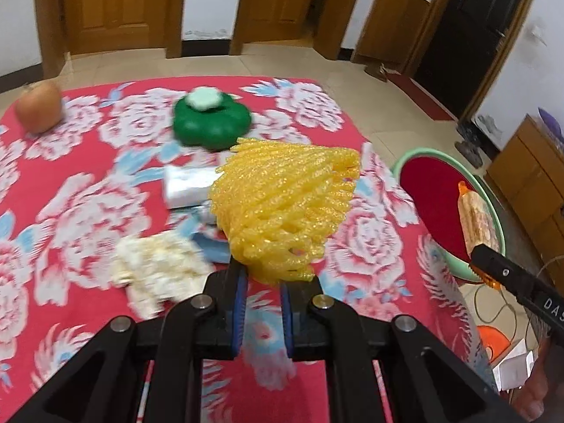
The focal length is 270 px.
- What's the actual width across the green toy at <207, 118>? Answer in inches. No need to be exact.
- 3 inches
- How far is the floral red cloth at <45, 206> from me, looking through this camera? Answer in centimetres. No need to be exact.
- 19 centimetres
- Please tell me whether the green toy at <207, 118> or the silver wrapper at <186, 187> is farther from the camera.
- The green toy
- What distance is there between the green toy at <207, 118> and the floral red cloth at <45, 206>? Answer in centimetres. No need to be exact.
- 19 centimetres
